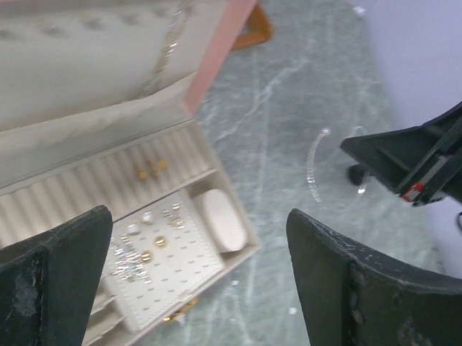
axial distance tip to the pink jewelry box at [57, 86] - 10.7cm
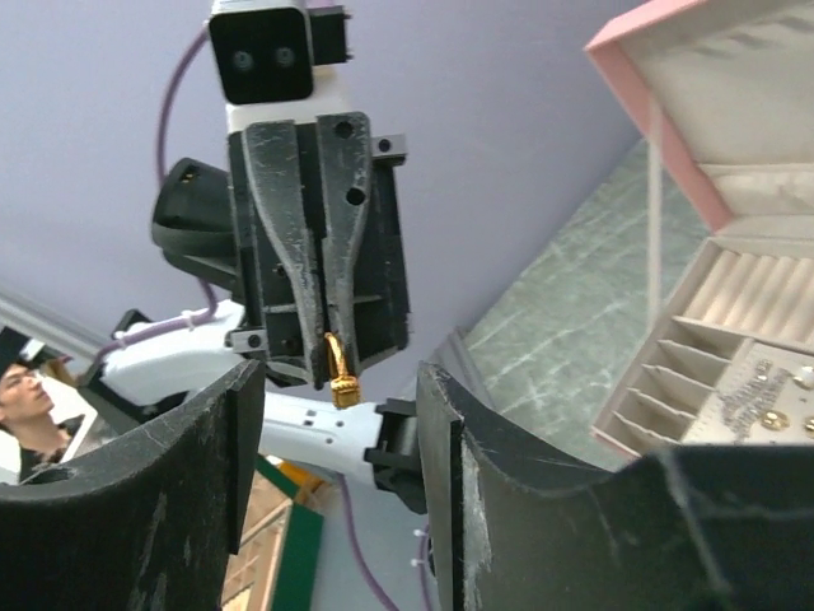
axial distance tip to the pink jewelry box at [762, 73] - 20.2cm
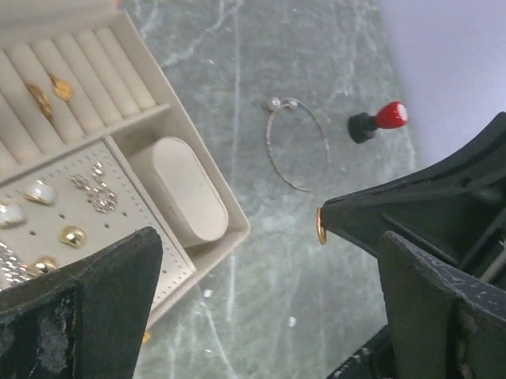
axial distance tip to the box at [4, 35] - 11.0cm
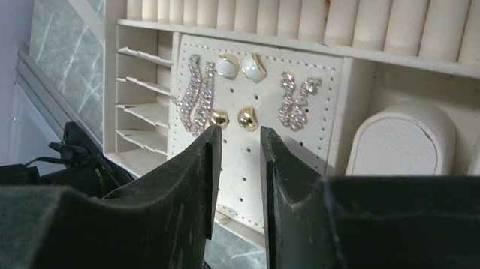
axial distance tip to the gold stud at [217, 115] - 2.5cm
